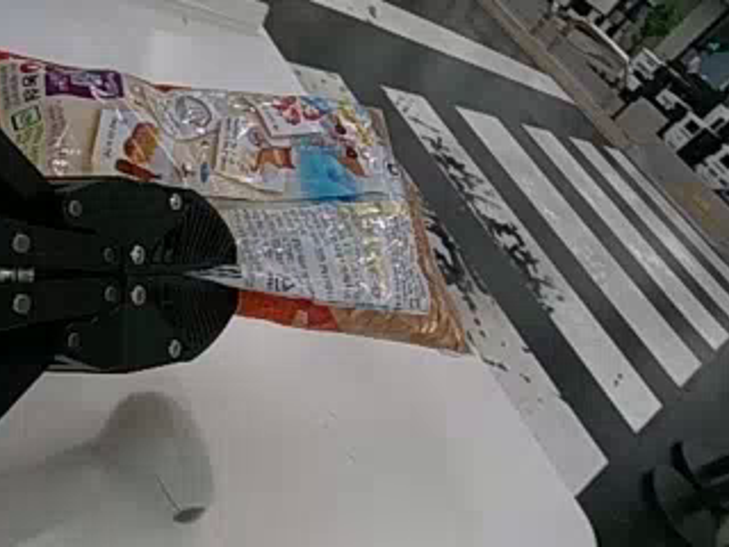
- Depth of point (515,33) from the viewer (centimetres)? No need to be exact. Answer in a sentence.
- The distance from the camera to point (515,33) comes out to 646 cm.
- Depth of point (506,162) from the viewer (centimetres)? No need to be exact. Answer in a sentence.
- The distance from the camera to point (506,162) comes out to 328 cm.
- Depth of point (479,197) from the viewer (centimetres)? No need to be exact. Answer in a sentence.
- The distance from the camera to point (479,197) comes out to 270 cm.
